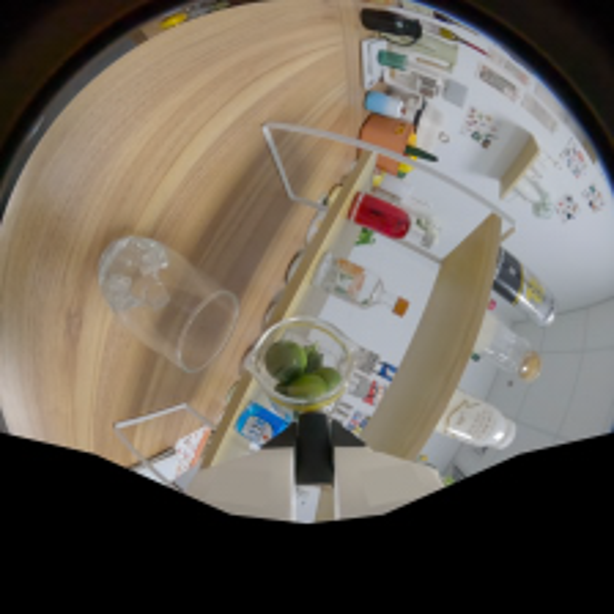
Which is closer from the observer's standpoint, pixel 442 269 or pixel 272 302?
pixel 442 269

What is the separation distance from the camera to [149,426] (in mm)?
316

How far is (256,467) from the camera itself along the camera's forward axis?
0.275 ft

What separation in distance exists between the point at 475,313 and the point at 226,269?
0.349 m

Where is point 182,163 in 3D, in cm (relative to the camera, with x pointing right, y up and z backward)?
(-12.7, 14.9, -18.5)

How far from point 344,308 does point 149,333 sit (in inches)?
76.89

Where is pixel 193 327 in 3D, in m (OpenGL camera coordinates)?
(-0.091, -0.015, -0.177)

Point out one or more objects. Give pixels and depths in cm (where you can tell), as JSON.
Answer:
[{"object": "bowl", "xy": [302, 368]}, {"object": "desk", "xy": [165, 152], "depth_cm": 15.7}, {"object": "wire rack", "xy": [278, 165]}, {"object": "jar", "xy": [387, 132], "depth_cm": 53.9}]

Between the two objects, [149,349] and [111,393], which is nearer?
[111,393]

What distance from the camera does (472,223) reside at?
110.3 cm

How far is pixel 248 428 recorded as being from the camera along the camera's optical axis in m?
0.210

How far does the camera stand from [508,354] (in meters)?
0.189

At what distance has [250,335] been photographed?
60.9 centimetres

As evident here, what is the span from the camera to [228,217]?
0.310 m

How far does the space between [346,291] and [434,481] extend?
0.180m

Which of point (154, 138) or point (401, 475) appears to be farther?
point (154, 138)

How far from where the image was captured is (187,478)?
1.958m

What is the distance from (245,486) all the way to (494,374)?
8.412 feet
